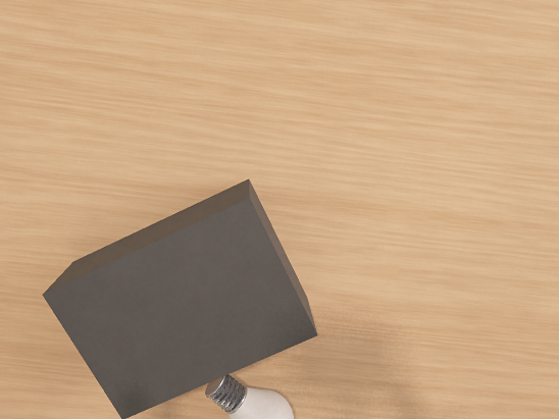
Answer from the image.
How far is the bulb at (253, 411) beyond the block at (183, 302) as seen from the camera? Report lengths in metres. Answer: Something like 0.030m.
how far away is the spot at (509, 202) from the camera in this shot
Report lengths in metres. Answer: The depth is 0.222m.
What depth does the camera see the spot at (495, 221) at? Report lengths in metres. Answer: Maybe 0.224m.
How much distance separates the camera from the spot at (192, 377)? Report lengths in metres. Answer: The depth is 0.196m.
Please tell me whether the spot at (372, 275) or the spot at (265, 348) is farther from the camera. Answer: Probably the spot at (372, 275).
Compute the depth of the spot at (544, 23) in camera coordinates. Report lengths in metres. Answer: Depth: 0.202m.
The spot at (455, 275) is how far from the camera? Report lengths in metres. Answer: It's roughly 0.230m from the lens.
